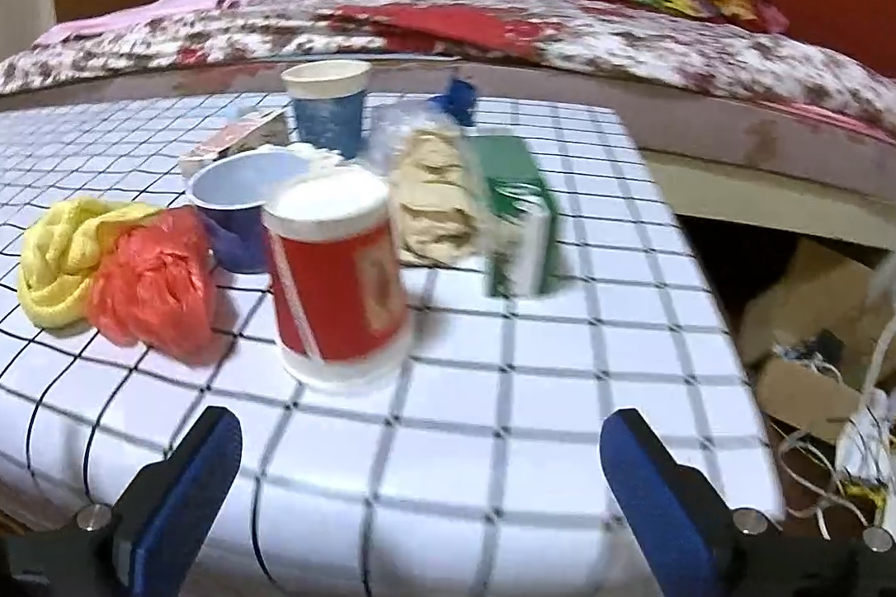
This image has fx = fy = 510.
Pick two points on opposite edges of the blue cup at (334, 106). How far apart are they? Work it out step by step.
Actual span ~ 5.8 cm
Edge pixels: (291, 102), (363, 110)
Span in pixels = sqrt((363 - 291)**2 + (110 - 102)**2) = 72 px
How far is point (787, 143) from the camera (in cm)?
61.0
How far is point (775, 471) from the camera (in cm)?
16.9
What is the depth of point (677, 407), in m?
0.20
